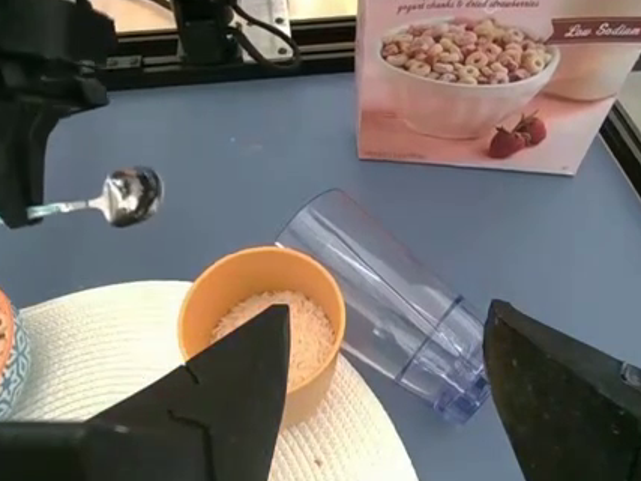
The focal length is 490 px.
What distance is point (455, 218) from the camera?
394 millimetres

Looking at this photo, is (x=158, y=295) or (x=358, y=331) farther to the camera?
(x=158, y=295)

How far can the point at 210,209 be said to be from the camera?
40.6cm

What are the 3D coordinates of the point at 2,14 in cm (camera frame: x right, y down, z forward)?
(-16.4, -11.7, 25.6)

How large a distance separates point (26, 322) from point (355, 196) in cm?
26.0

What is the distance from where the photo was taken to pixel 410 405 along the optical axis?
1.010 feet

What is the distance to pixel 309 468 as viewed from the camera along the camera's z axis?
285mm

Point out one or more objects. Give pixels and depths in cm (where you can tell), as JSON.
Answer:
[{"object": "cup", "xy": [215, 292], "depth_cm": 25.1}, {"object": "clear glass", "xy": [380, 304]}]

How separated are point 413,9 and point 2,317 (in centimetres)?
33.0

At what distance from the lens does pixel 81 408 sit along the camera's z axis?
12.21 inches

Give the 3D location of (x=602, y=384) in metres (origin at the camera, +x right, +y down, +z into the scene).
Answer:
(0.039, 0.020, 0.066)

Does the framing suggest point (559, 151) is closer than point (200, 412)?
No

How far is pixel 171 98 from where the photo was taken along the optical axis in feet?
1.607

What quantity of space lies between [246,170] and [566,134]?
0.267 m

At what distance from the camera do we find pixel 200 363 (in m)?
0.076

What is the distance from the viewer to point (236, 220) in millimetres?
398

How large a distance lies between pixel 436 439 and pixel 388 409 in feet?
0.110
